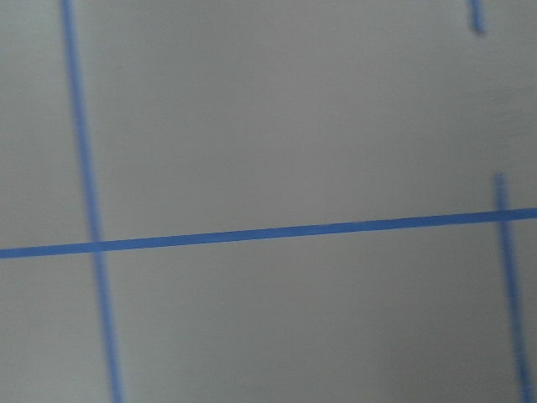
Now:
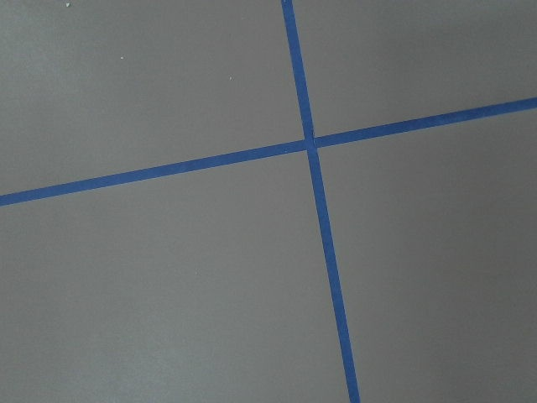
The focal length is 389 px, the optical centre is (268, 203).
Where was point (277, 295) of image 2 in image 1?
[82, 378]
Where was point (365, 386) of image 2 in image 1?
out of view
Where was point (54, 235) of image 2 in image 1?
out of view
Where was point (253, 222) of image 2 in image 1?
[66, 310]
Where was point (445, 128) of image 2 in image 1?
[238, 243]
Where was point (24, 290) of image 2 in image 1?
out of view
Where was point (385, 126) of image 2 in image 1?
[185, 235]
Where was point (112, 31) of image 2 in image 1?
out of view
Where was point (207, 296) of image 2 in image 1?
[23, 372]
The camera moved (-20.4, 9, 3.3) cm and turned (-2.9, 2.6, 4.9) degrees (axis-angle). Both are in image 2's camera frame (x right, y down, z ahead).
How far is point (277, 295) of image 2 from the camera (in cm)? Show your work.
Match in image 1: (82, 378)
Lens distortion: small
With the camera's turn undone = (82, 378) rotated by (2.9, -2.6, -4.9) degrees = (79, 374)
Shift in x = 79 − 277 = -198 px
Pixels from centre = 79 − 268 = -189 px
Depth = (focal length × move right − pixels from centre × move ahead) / shift = (389 × (-20.4) − (-189) × 3.3) / (-198) = (-7935.6 − (-623.7)) / (-198) = -7311.9 / (-198) = 36.9 cm
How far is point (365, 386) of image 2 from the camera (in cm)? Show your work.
Match in image 1: out of view, so can't triangulate
Estimated depth ≈ 37.6 cm
